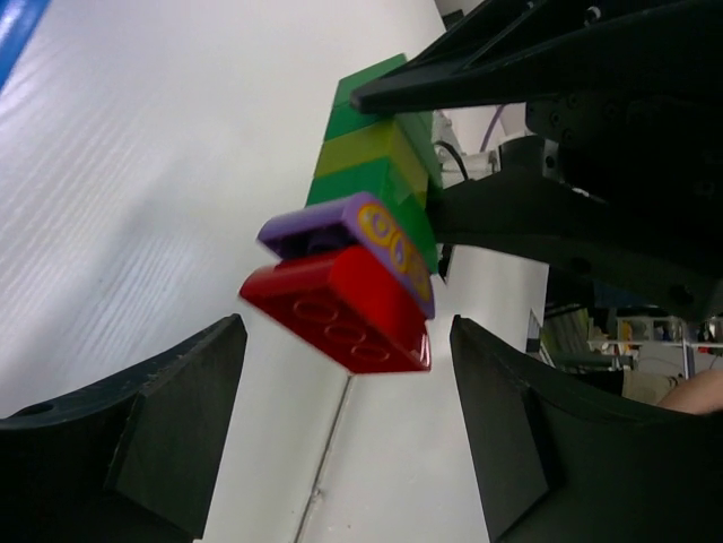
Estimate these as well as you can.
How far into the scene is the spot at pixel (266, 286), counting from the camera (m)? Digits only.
0.117
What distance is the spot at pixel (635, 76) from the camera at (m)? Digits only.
0.117
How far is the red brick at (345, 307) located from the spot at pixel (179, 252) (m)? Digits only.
0.189
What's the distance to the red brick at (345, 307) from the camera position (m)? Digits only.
0.117
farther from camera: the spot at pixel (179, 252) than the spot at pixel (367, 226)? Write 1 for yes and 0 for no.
1
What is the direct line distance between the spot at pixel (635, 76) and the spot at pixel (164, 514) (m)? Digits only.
0.156
